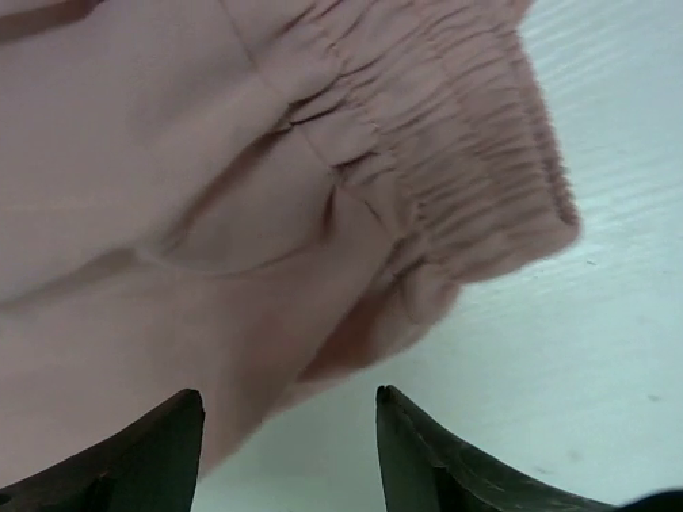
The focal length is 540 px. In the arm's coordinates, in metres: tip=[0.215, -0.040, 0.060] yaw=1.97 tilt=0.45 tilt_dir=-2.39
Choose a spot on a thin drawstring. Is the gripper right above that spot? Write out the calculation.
Thin drawstring: pixel (11, 27)
Spot straight below the gripper: (305, 350)
Offset right in the picture ≈ -0.079 m
Offset up in the picture ≈ 0.094 m
Picture right, in the arm's axes = (cos(yaw), sin(yaw)) = (cos(1.97), sin(1.97)) = (-0.389, 0.921)
Picture up, in the arm's axes = (-sin(yaw), cos(yaw)) = (-0.921, -0.389)
Move = offset right · picture right + offset up · picture up = -0.079 · (-0.389, 0.921) + 0.094 · (-0.921, -0.389) = (-0.056, -0.109) m
New position = tip + move = (0.215, -0.040) + (-0.056, -0.109) = (0.159, -0.149) m
Distance to move = √((-0.056)² + (-0.109)²) = 0.123 m
Lined up (within 0.02 m)? 0.123 ≥ 0.02, so no
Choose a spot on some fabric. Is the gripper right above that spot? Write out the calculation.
Fabric: pixel (140, 202)
Spot straight below the gripper: (305, 350)
Offset right in the picture ≈ -0.046 m
Offset up in the picture ≈ 0.049 m
Picture right, in the arm's axes = (cos(yaw), sin(yaw)) = (cos(1.97), sin(1.97)) = (-0.389, 0.921)
Picture up, in the arm's axes = (-sin(yaw), cos(yaw)) = (-0.921, -0.389)
Move = offset right · picture right + offset up · picture up = -0.046 · (-0.389, 0.921) + 0.049 · (-0.921, -0.389) = (-0.027, -0.061) m
New position = tip + move = (0.215, -0.040) + (-0.027, -0.061) = (0.188, -0.101) m
Distance to move = √((-0.027)² + (-0.061)²) = 0.067 m
Lined up (within 0.02 m)? 0.067 ≥ 0.02, so no
